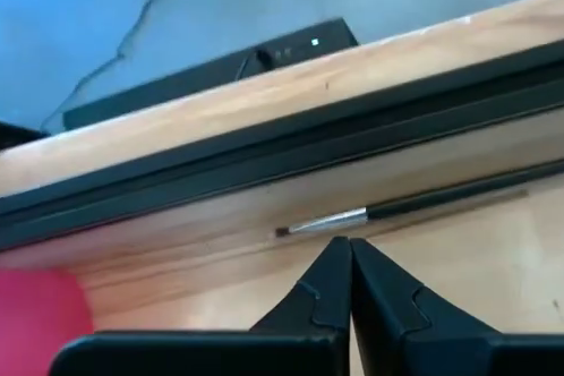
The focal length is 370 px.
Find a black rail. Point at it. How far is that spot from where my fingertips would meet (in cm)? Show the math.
Where the fingertips would meet: at (347, 260), depth ≈ 11.0 cm
Black rail: at (290, 143), depth ≈ 12.9 cm
Forward = object depth - fingertip depth = 12.9 - 11.0 = 1.9 cm
Right of the fingertips ≈ -1.8 cm
Down from the fingertips ≈ -3.8 cm
Straight-line distance = √(forward² + right² + down²) = √(1.9² + (-1.8)² + (-3.8)²) = 4.6 cm
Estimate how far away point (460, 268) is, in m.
0.133
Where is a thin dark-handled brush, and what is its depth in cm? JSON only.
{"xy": [459, 194], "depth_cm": 13.5}
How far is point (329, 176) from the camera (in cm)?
14.2
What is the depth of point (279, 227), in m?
0.144
